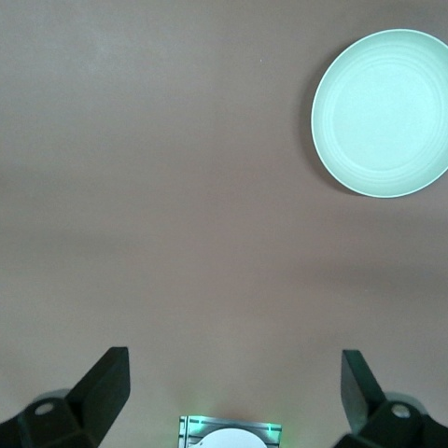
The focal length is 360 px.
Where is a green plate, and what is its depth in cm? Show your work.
Location: (394, 103)
Edges: (337, 58), (447, 167)
Size in the image = sqrt((447 - 337)^2 + (167 - 58)^2) = 155 px
Real size: about 22.7 cm
Depth = focal length * real size / size in the image = 360 * 22.7 / 155 = 52.7 cm
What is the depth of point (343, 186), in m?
0.557
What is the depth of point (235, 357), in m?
0.646
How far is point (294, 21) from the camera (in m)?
0.491
